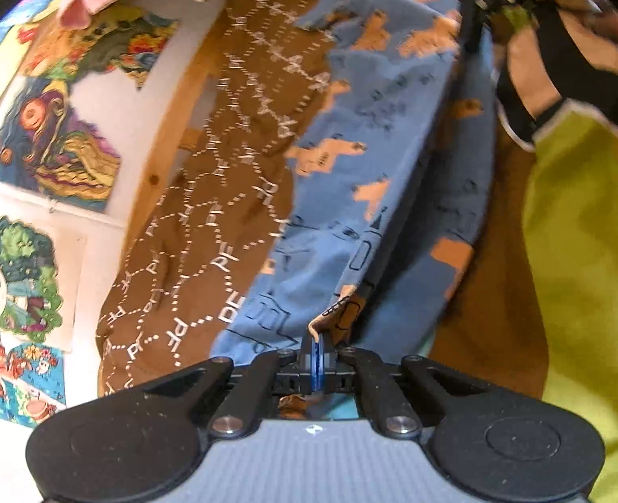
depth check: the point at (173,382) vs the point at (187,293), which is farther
the point at (187,293)
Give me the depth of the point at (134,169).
roughly 56.7 centimeters
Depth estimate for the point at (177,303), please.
roughly 36.5 centimeters
